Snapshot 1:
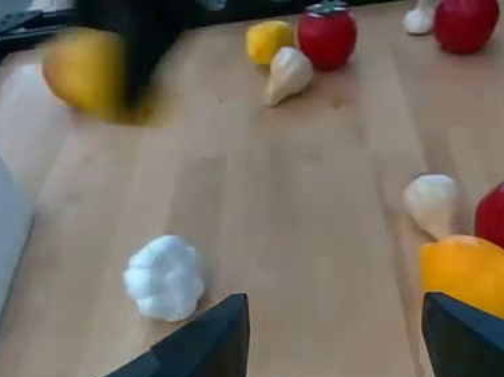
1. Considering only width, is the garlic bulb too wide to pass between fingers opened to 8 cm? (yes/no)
No.
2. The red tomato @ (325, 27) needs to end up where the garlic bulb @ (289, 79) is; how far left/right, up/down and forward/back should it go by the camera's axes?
3.9 cm to the left, 6.0 cm down, 0.9 cm back.
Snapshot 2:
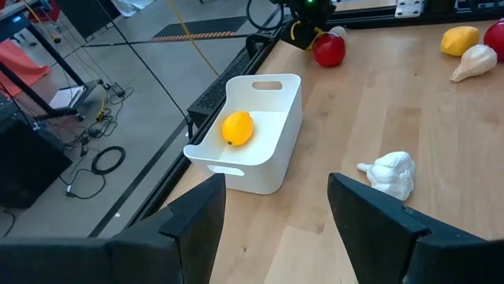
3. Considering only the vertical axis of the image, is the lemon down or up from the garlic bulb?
Down.
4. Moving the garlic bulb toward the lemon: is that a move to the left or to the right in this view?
Left.
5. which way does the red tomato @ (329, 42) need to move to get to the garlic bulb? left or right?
Right.
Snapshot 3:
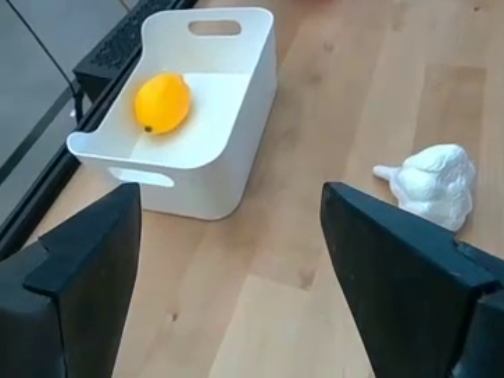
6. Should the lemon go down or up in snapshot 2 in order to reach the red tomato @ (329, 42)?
Up.
